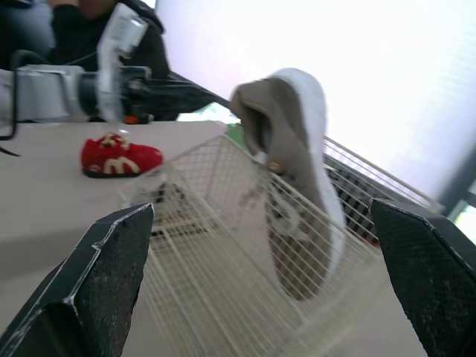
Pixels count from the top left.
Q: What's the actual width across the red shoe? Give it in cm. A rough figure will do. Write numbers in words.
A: eight centimetres
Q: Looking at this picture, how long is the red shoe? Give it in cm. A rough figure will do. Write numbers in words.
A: fourteen centimetres
